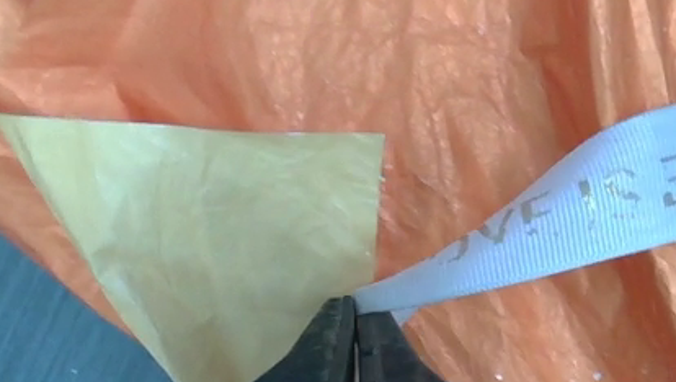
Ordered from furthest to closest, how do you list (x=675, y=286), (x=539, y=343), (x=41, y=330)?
(x=41, y=330) → (x=539, y=343) → (x=675, y=286)

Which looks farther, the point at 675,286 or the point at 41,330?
the point at 41,330

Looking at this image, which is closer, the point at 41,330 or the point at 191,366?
the point at 191,366

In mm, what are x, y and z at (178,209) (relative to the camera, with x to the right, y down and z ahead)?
(-31, 4, 139)

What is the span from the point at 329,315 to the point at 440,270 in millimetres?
24

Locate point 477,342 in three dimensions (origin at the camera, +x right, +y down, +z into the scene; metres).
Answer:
(0.031, 0.033, 0.152)

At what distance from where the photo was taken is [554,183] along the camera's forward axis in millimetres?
135

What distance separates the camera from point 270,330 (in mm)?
138

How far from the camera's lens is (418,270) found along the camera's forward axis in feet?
0.450

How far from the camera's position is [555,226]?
13.1cm

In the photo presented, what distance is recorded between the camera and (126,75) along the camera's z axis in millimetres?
173

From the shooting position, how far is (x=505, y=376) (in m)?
0.152

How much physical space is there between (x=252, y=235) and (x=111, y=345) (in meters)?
0.120

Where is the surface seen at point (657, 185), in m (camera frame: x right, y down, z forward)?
(0.061, -0.001, 0.132)

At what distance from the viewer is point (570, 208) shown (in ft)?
0.428

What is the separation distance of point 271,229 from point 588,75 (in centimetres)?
7.0

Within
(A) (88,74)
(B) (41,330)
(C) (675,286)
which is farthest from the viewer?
(B) (41,330)

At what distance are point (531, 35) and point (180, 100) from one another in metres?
0.082

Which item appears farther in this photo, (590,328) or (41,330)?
(41,330)

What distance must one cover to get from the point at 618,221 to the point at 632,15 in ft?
0.134

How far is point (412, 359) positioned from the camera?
10.7 cm

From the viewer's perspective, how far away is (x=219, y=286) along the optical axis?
13.9 cm

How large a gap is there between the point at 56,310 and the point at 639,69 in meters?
0.194
